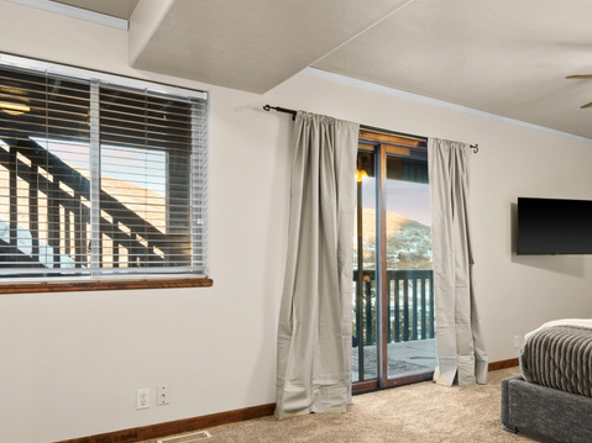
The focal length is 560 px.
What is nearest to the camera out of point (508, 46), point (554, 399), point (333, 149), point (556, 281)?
point (554, 399)

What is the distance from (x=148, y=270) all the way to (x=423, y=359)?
2.56m

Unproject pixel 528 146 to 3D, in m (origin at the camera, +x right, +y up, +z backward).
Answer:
(2.39, 0.77, -5.39)

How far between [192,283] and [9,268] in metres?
0.97

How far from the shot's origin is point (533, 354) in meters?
3.16

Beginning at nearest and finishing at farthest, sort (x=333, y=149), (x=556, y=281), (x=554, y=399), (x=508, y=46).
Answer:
1. (x=554, y=399)
2. (x=508, y=46)
3. (x=333, y=149)
4. (x=556, y=281)

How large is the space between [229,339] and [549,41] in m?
2.88

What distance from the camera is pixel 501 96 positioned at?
461 cm

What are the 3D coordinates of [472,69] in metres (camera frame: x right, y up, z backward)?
(1.33, 1.13, -4.01)

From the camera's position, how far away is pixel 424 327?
4.95 metres

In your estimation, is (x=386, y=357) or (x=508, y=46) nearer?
(x=508, y=46)

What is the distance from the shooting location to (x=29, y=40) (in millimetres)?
3405

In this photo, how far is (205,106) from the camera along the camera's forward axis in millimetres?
3886

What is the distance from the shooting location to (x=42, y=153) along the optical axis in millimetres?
3451

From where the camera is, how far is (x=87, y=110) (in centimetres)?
358

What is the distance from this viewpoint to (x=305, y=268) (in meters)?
4.04

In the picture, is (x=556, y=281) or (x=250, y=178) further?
(x=556, y=281)

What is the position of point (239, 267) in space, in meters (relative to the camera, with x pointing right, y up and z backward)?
(-0.35, -0.32, -3.91)

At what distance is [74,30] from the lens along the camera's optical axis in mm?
3514

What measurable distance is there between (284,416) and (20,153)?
2277mm

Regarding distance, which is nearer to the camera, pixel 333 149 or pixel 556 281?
pixel 333 149

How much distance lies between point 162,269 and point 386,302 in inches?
73.4

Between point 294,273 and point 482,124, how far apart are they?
2476 millimetres
